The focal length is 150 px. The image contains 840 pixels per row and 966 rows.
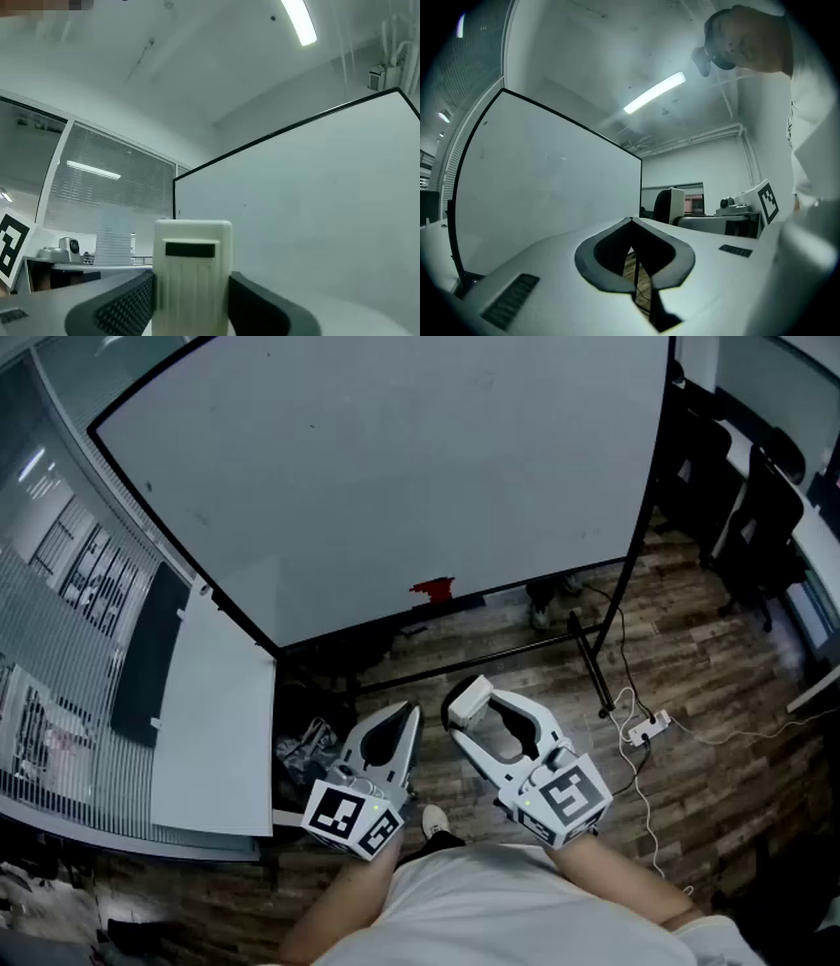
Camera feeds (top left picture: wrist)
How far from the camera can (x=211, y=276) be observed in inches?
3.19

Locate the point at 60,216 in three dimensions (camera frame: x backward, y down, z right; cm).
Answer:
(-80.0, 30.4, -108.5)

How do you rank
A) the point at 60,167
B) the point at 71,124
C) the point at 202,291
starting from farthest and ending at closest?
the point at 71,124 → the point at 60,167 → the point at 202,291

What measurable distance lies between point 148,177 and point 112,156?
1.392ft

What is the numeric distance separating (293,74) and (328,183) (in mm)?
2744

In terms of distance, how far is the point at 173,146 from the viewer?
6.897 ft

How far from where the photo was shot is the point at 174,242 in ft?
0.286

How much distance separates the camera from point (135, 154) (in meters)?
1.582

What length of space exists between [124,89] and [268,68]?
2.146m

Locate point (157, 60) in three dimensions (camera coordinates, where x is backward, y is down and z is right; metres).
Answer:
(-1.979, -1.536, -0.683)

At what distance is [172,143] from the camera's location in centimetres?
210.7

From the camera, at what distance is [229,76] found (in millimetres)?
2480

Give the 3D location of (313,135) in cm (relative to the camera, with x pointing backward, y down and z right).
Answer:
(-54.8, -13.4, 38.9)

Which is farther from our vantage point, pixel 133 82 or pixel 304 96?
pixel 304 96

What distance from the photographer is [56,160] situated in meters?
0.906

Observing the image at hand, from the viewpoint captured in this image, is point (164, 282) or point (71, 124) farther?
point (71, 124)

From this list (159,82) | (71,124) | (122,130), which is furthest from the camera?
(159,82)

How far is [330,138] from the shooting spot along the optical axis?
50.5 cm

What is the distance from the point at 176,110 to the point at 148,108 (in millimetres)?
590

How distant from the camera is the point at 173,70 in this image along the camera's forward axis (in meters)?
2.234

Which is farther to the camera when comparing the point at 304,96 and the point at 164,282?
the point at 304,96

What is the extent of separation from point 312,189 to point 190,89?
8.606ft

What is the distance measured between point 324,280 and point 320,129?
1.708 feet
